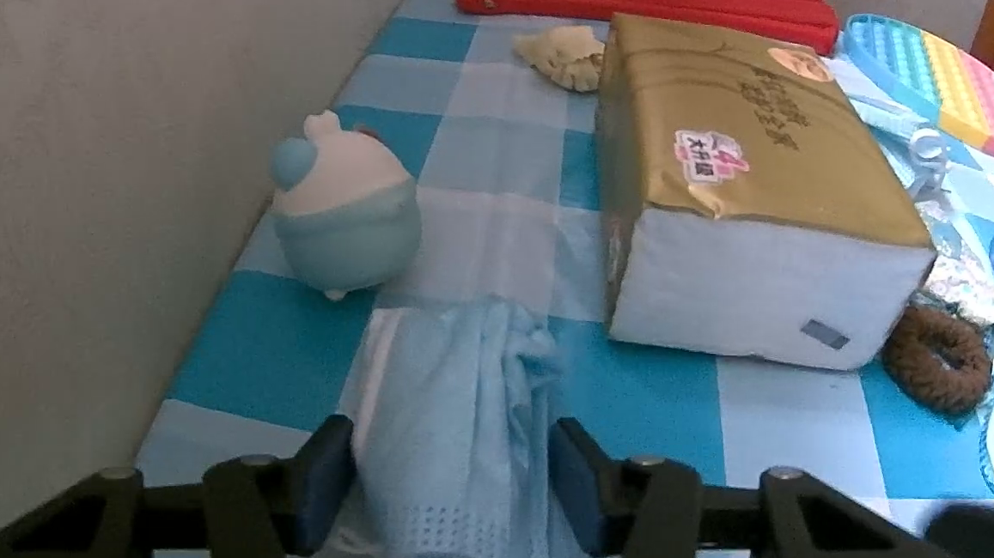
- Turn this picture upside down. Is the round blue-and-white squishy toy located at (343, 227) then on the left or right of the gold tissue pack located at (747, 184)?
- right
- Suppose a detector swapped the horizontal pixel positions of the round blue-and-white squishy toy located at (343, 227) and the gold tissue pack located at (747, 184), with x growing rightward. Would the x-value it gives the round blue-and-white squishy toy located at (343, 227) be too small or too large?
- too large
